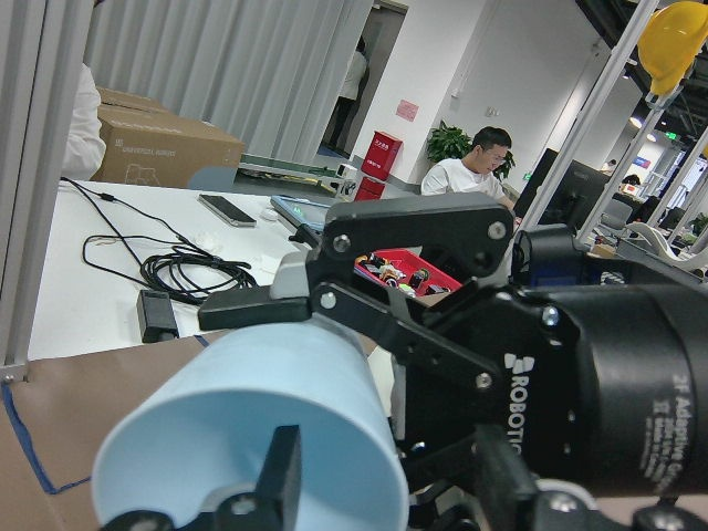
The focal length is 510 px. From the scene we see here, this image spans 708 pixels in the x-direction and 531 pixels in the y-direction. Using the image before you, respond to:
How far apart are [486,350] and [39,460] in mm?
433

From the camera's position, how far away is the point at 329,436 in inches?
5.66

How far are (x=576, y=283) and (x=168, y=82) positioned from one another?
3.88 meters

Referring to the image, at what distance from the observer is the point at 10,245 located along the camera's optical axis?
424 millimetres

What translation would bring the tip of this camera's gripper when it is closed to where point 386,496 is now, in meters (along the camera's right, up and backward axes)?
(-0.004, -0.006, 0.018)

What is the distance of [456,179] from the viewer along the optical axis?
9.122ft

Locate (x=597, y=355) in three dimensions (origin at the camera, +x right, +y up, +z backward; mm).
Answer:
(74, -27, -157)

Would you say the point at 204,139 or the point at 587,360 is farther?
the point at 204,139

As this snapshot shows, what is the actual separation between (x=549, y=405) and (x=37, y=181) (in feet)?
1.37

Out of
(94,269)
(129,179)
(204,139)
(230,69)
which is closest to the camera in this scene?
(94,269)

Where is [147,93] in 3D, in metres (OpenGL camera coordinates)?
(-1.447, 1.206, -3.548)

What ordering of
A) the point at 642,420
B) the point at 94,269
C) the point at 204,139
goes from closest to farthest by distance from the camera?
the point at 642,420 → the point at 94,269 → the point at 204,139

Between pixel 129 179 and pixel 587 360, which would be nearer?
pixel 587 360

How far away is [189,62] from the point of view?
3653 millimetres

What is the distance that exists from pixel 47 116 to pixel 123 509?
1.181ft

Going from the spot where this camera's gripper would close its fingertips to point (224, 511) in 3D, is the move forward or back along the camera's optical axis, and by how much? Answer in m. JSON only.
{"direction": "back", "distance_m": 0.053}

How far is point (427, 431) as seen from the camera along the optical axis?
182 millimetres

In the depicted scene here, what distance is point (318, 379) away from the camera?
0.450ft

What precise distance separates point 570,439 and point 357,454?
71mm

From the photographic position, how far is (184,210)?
1252mm

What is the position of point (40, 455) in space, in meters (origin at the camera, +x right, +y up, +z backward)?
(-0.273, -0.162, -0.441)

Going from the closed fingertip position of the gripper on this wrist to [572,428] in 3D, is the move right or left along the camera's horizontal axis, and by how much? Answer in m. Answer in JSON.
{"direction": "right", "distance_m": 0.056}

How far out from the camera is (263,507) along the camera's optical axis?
11.0 centimetres

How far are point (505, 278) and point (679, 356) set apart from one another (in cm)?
5.7

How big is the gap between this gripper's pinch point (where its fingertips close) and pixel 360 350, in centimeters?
3.9

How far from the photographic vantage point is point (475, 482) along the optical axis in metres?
0.18

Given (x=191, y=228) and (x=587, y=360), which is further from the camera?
(x=191, y=228)
